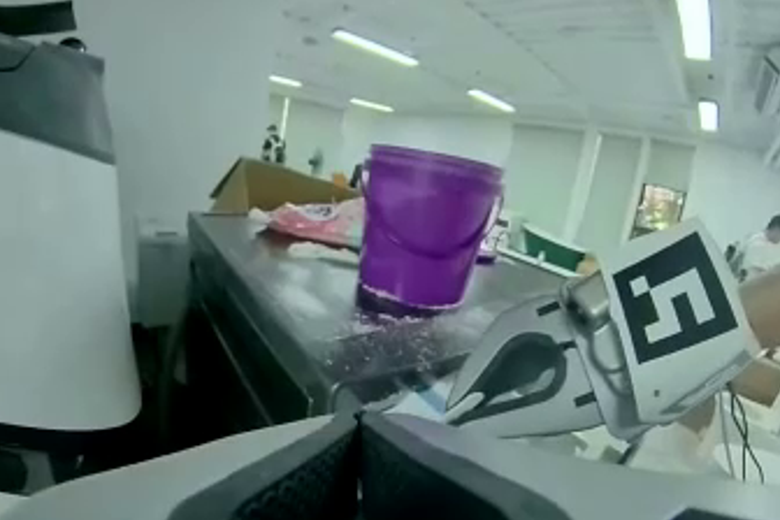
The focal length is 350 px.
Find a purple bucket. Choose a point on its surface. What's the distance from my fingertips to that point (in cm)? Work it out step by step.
Where the fingertips would meet: at (370, 399), depth ≈ 11.0 cm
Purple bucket: at (430, 203), depth ≈ 34.6 cm
Ahead = object depth - fingertip depth = 34.6 - 11.0 = 23.6 cm
Right of the fingertips ≈ 7.7 cm
Down from the fingertips ≈ -8.9 cm
Total distance = sqrt(ahead^2 + right^2 + down^2) = sqrt(23.6^2 + 7.7^2 + (-8.9)^2) = 26.4 cm
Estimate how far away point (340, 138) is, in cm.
661.2
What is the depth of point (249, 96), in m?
1.49
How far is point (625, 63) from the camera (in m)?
2.76
